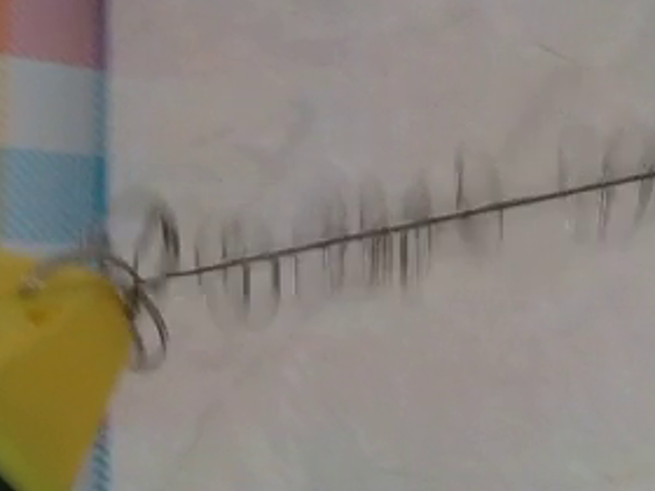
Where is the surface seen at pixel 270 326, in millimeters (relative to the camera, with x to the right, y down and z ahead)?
(-37, 52, 606)

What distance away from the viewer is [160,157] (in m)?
0.752

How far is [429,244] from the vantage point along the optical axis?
48.3cm

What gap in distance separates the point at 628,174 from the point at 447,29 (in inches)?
5.57

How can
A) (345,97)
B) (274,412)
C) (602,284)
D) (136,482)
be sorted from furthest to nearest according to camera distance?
1. (136,482)
2. (274,412)
3. (345,97)
4. (602,284)

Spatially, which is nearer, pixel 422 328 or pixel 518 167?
pixel 518 167

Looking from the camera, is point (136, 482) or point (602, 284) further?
point (136, 482)

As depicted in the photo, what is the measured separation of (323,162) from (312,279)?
7.2cm

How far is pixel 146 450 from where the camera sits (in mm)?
747

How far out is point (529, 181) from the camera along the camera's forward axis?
1.402 feet

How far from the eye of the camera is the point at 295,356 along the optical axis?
1.897 feet

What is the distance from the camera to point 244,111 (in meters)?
0.644

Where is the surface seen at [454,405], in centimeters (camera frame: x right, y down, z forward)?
(6.4, 8.0, 46.1)

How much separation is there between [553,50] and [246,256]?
284 millimetres

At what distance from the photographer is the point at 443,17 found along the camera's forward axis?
480 mm

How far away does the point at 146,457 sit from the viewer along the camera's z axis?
2.448 ft

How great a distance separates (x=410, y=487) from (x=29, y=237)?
0.503 m

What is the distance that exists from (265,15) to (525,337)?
12.35 inches

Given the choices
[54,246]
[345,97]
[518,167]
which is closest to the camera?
[518,167]

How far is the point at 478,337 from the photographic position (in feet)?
1.478

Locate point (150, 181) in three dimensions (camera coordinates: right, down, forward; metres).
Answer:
(-0.145, -0.053, 0.762)

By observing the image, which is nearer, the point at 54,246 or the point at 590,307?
the point at 590,307

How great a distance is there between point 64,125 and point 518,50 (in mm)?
565
